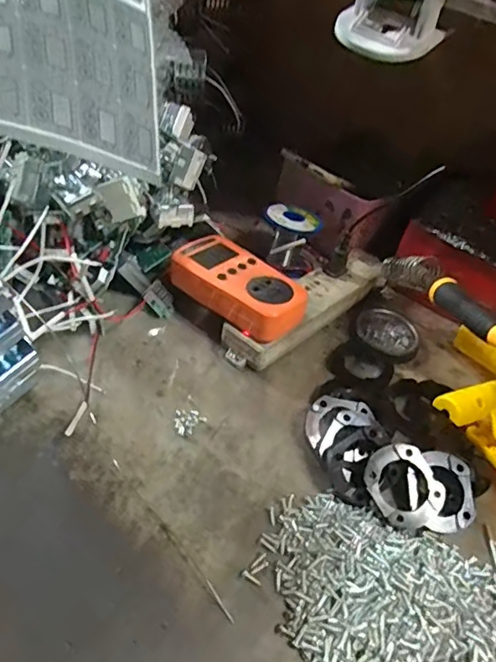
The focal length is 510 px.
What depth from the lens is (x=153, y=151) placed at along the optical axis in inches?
14.53

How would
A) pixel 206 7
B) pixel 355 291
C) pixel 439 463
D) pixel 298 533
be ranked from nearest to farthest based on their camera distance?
pixel 298 533 → pixel 439 463 → pixel 355 291 → pixel 206 7

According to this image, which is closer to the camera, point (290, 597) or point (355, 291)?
point (290, 597)

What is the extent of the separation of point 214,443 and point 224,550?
0.272 feet

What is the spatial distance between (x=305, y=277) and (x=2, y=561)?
1.201ft

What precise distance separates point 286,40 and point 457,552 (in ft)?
2.21

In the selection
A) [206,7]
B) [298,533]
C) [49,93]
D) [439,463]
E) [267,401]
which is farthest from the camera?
[206,7]

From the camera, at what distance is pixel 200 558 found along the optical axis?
0.34m

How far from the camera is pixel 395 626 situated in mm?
309

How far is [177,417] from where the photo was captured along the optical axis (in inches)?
16.03

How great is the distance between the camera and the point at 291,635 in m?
0.31

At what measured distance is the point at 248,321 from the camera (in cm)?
44.2

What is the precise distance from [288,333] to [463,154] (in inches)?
17.18

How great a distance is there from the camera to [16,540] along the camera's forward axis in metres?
0.34

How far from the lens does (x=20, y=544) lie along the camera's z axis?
0.34 meters

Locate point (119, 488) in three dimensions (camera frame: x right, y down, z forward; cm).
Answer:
(-9.2, 11.2, 36.3)

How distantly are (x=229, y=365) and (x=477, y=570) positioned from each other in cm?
25.0

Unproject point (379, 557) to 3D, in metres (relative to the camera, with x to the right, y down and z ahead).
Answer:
(0.087, 0.149, 0.336)

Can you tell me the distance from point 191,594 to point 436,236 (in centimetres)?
43.4

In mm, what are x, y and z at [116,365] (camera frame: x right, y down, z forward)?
(-113, 30, 439)

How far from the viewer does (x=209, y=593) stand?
1.063 feet

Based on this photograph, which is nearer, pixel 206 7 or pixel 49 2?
pixel 49 2

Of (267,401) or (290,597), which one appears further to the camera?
(267,401)
